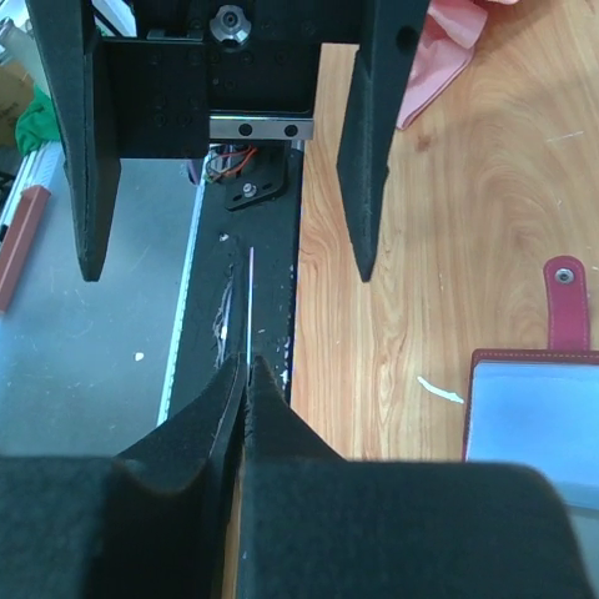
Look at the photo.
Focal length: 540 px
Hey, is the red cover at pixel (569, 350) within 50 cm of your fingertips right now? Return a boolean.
True
